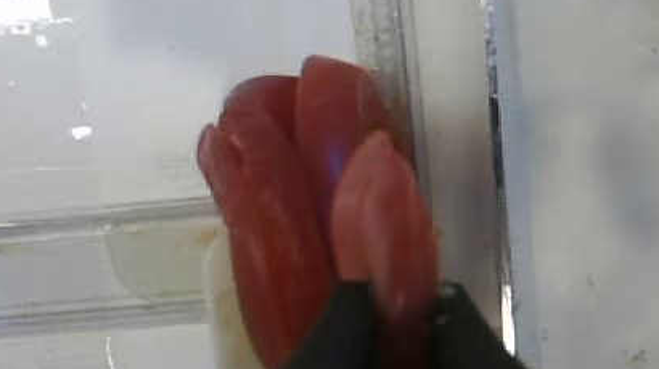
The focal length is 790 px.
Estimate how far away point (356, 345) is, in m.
0.095
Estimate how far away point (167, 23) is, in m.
0.224
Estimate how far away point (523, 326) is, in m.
0.227
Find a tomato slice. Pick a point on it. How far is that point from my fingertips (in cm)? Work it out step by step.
Where the fingertips would meet: at (402, 339), depth ≈ 12.1 cm
Tomato slice: at (249, 162), depth ≈ 17.3 cm
Ahead = object depth - fingertip depth = 17.3 - 12.1 = 5.2 cm
Right of the fingertips ≈ -3.3 cm
Down from the fingertips ≈ -2.7 cm
Total distance = √(ahead² + right² + down²) = √(5.2² + (-3.3)² + (-2.7)²) = 6.7 cm
